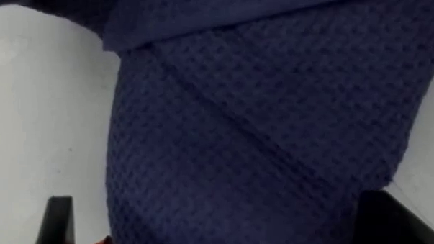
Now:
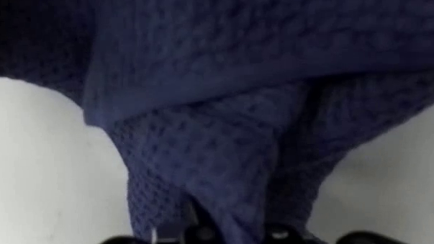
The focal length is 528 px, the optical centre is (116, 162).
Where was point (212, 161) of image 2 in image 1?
[231, 83]
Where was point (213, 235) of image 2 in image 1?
on the gripper
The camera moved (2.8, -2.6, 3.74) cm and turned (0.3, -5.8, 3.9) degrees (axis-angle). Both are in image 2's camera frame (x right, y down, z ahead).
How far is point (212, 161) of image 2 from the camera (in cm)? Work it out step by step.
Same point in image 1: (231, 83)
Lens distortion: small
With the camera's turn undone = (231, 83) rotated by (-0.3, 5.8, -3.9) degrees = (283, 74)
Shift in y = 74 - 161 = -87 px
Pixels from centre = 74 - 162 = -88 px
Depth = (focal length × move down - pixels from centre × move ahead) / shift = (528 × (-2.6) - (-88) × 3.74) / (-87) = (-1372.8 - (-329.12)) / (-87) = -1043.68 / (-87) = 12.0 cm
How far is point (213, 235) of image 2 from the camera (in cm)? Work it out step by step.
Same point in image 1: it moves with the camera, so can't triangulate
Estimated depth ≈ 12.8 cm
